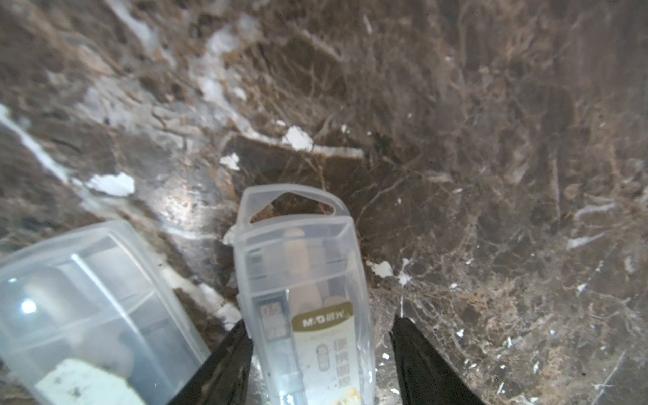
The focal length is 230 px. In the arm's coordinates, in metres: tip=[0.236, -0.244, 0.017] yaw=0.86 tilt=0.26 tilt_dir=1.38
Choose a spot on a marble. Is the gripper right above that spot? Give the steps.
Marble: pixel (471, 111)
Going straight down, the gripper lands at: (321, 331)
Offset right in the picture ≈ 0.059 m
Offset up in the picture ≈ 0.081 m
Picture right, in the arm's axes = (cos(yaw), sin(yaw)) = (cos(0.86), sin(0.86)) = (0.652, 0.758)
Picture up, in the arm's axes = (-sin(yaw), cos(yaw)) = (-0.758, 0.652)
Move = offset right × picture right + offset up × picture up = 0.059 × (0.652, 0.758) + 0.081 × (-0.758, 0.652) = (-0.023, 0.098) m
Goal = tip + move = (0.236, -0.244) + (-0.023, 0.098) = (0.213, -0.146) m
Length of the move = √((-0.023)² + 0.098²) = 0.101 m
Lined up (within 0.02 m)? 0.101 ≥ 0.02, so no
